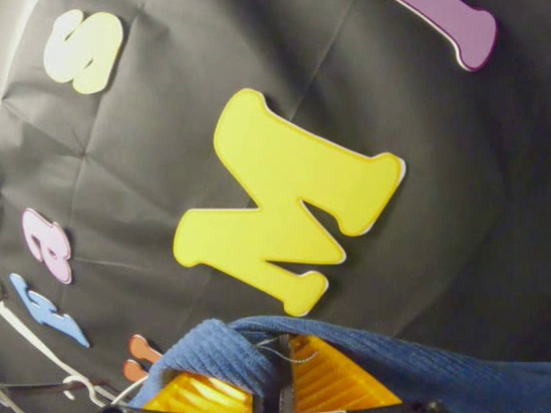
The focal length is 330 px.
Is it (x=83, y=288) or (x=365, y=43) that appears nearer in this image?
(x=365, y=43)

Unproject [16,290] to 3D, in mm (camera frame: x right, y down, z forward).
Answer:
(-846, 324, 773)

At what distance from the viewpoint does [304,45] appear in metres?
0.42

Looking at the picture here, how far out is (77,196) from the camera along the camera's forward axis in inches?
24.33

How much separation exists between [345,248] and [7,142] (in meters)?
0.90

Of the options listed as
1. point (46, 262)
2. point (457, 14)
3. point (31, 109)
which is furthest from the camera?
point (46, 262)

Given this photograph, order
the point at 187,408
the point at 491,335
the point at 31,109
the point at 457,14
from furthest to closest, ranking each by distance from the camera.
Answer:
the point at 31,109 → the point at 491,335 → the point at 457,14 → the point at 187,408

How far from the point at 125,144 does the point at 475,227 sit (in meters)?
0.62

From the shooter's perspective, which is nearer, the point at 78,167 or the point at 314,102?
the point at 314,102

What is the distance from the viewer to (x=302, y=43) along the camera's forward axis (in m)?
0.42

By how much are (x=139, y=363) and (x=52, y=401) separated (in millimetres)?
524

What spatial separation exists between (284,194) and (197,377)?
0.39 metres

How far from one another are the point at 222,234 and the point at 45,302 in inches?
26.67

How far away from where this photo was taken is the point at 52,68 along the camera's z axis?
0.54 metres

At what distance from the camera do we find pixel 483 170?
41.6 cm

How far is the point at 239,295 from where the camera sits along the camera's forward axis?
1.857 feet

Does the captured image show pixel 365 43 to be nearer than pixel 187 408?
No

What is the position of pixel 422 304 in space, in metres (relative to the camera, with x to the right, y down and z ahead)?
(0.252, 0.192, 0.492)

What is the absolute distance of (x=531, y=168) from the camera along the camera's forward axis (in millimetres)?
402

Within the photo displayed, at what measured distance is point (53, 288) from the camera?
71.4 cm

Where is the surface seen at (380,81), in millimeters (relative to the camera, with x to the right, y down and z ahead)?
(151, -200, 411)

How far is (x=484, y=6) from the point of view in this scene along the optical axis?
33.3cm

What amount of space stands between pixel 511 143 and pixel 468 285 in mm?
276
